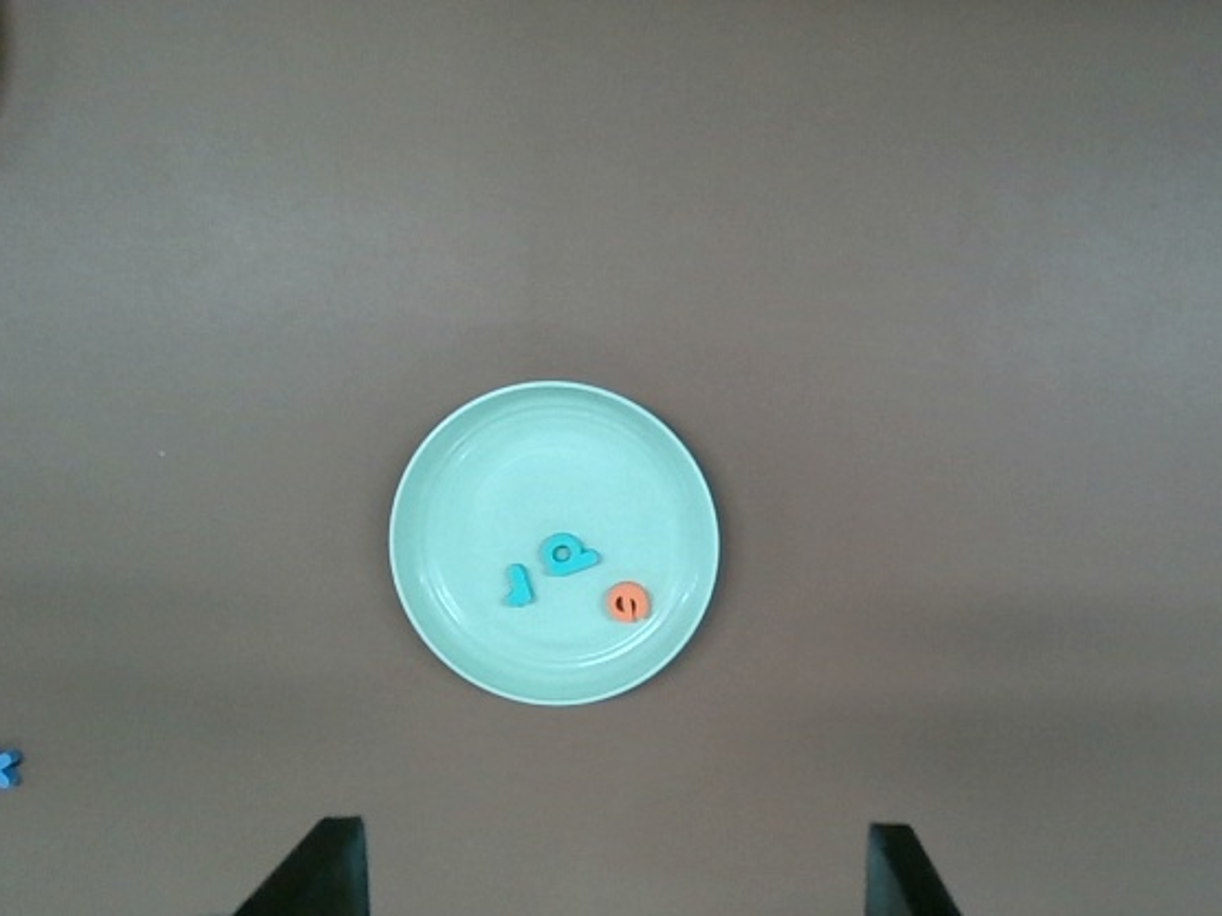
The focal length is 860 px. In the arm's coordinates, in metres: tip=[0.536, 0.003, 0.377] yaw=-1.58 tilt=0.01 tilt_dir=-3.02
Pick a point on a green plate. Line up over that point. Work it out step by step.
Green plate: pixel (489, 463)
Where the gripper would land: (657, 550)
Gap right in the picture ≈ -0.102 m
Gap up in the picture ≈ 0.056 m
Picture right, in the arm's axes = (cos(yaw), sin(yaw)) = (cos(-1.58), sin(-1.58)) = (-0.009, -1.000)
Picture up, in the arm's axes = (-sin(yaw), cos(yaw)) = (1.000, -0.009)
Move = gap right × picture right + gap up × picture up = -0.102 × (-0.009, -1.000) + 0.056 × (1.000, -0.009) = (0.057, 0.101) m
Target = tip + move = (0.536, 0.003) + (0.057, 0.101) = (0.593, 0.104) m
Length of the move = √(0.057² + 0.101²) = 0.116 m
Lined up already (within 0.02 m)? 0.116 ≥ 0.02, so no
